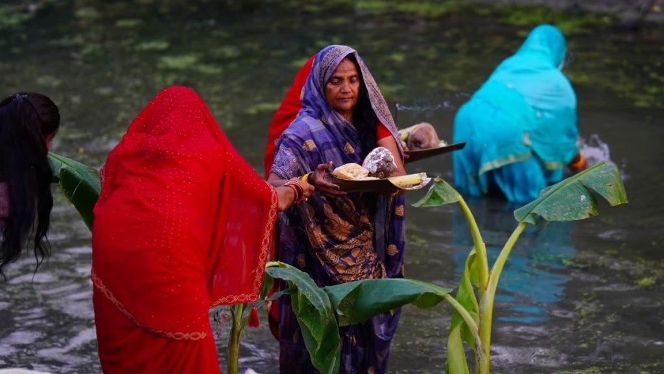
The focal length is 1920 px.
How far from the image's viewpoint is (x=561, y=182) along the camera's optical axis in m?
8.87

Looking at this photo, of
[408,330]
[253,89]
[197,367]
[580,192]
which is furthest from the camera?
[253,89]

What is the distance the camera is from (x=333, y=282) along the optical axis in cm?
920

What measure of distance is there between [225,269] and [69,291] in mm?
5526

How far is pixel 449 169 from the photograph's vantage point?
60.3 ft

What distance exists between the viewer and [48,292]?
1277 centimetres

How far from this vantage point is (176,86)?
24.0 feet

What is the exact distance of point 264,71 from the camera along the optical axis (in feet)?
83.4

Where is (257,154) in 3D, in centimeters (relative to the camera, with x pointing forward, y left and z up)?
(1891, 74, 32)

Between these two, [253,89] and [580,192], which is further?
[253,89]

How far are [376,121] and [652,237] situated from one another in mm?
5904

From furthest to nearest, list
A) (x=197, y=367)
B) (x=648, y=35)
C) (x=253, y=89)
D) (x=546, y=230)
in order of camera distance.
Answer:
(x=648, y=35)
(x=253, y=89)
(x=546, y=230)
(x=197, y=367)

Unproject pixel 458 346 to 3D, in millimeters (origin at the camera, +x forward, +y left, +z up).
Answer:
(8234, -544, -683)

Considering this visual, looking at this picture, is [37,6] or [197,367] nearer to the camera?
[197,367]

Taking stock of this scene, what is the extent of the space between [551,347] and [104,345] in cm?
460

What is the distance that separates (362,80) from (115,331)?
8.53ft

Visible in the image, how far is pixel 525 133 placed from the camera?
16109mm

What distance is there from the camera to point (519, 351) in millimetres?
11078

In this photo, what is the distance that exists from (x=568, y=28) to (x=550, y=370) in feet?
61.7

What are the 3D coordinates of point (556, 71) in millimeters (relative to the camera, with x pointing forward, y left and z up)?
(17203, -2013, 1037)

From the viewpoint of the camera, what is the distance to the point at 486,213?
16.1m

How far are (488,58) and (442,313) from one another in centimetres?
1401
